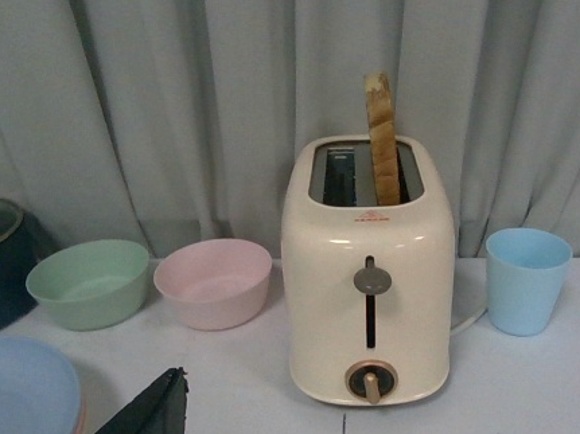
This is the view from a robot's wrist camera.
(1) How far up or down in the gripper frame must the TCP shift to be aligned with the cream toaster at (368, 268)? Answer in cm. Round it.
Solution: down: 12 cm
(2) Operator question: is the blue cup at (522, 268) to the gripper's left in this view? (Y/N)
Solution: N
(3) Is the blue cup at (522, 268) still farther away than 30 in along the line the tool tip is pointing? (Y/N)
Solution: N
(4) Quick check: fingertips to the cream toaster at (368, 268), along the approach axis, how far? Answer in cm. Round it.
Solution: 23 cm
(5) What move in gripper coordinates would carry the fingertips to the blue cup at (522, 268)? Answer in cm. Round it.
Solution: right: 15 cm; down: 17 cm; forward: 32 cm
